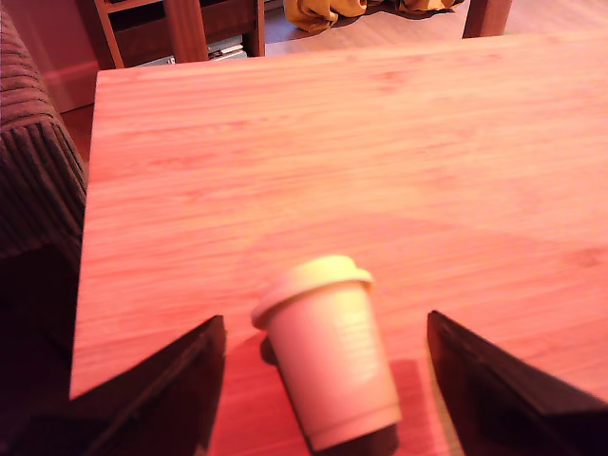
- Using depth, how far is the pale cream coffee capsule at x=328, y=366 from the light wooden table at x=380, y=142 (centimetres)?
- 12.2 cm
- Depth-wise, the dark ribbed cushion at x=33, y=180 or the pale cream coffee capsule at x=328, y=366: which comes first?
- the pale cream coffee capsule
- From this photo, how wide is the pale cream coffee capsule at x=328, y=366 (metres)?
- 0.028 m
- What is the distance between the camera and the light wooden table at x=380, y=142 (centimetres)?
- 19.8 cm
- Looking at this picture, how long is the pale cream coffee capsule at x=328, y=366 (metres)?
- 0.043 m
